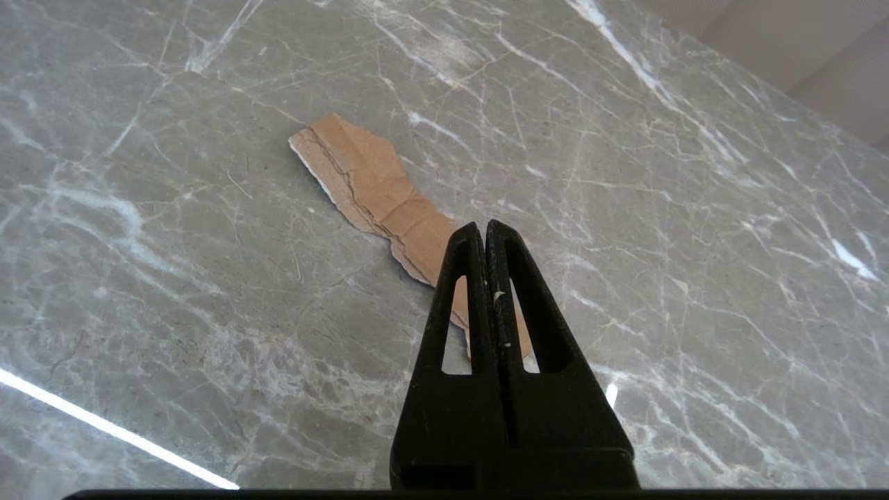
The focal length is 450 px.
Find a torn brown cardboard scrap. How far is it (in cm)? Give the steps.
Location: (350, 158)
Edge pixels: (350, 221), (406, 175)
Span in the image = sqrt((406 - 350)^2 + (221 - 175)^2) = 72 px
Actual span ≈ 3.1 cm
Distance from the camera = focal length * actual span / span in the image = 450 * 3.1 / 72 = 19.4 cm
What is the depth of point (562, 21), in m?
0.267
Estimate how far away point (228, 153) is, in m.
0.173
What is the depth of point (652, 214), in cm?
22.8
